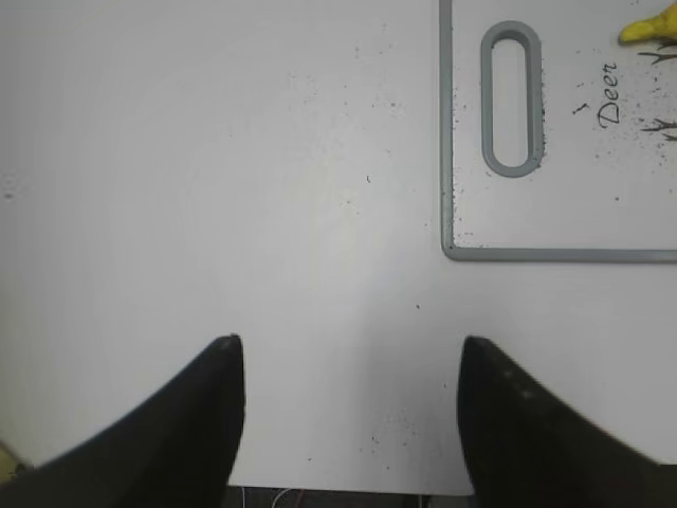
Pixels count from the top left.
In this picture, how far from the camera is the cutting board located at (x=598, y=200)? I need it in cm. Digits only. 35.0
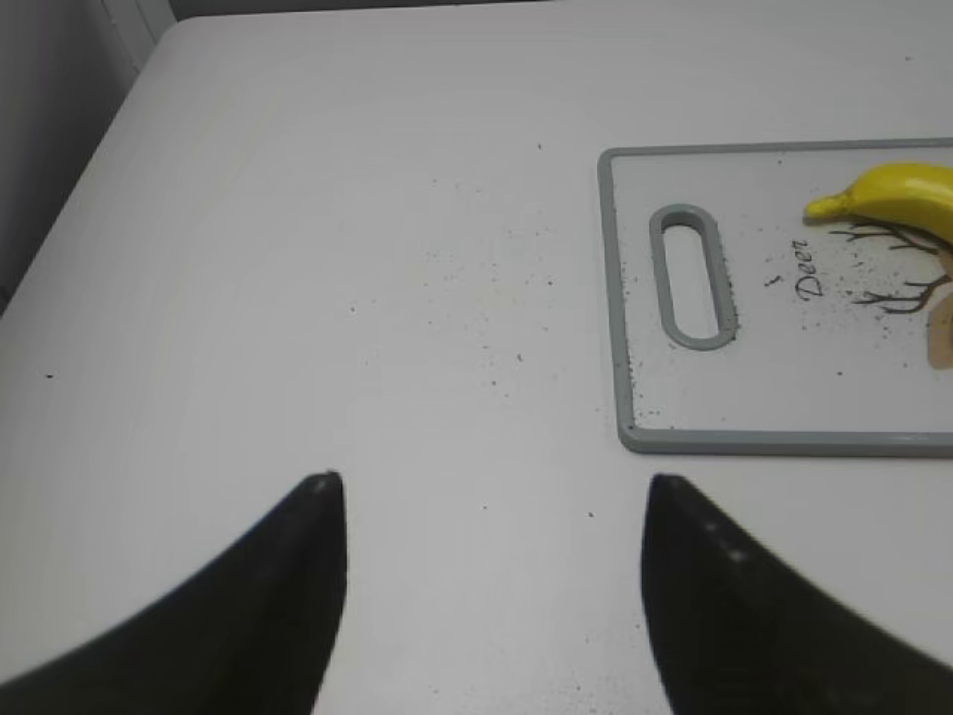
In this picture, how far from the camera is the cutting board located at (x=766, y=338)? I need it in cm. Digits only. 39.8
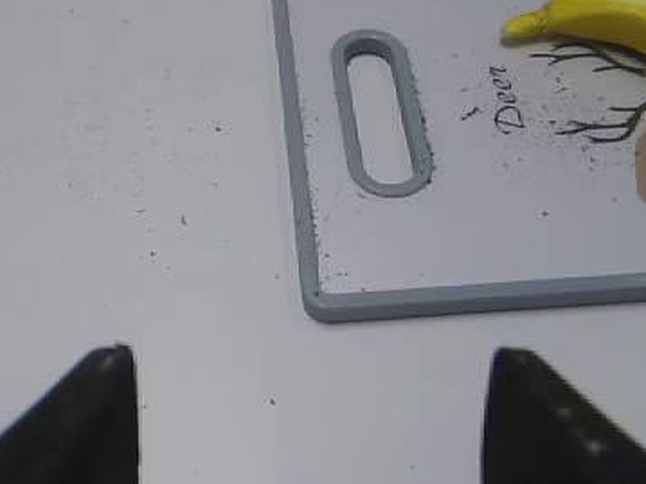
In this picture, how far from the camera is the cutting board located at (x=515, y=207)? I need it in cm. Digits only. 40.8
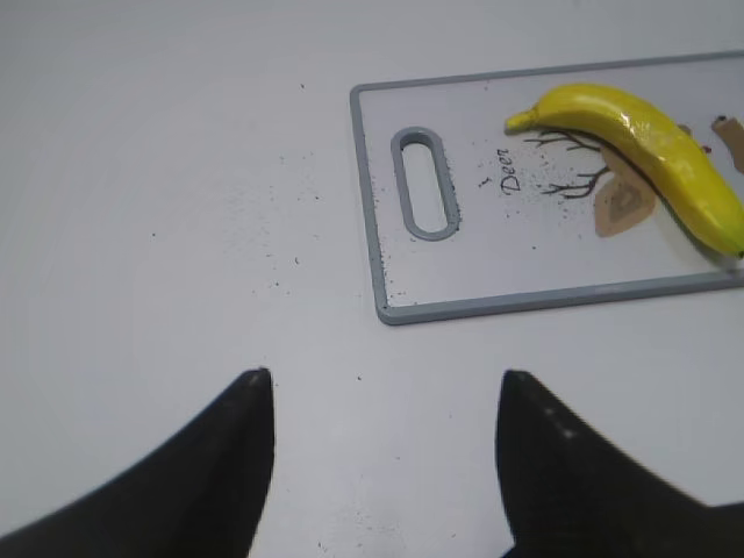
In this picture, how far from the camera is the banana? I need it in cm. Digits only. 42.7
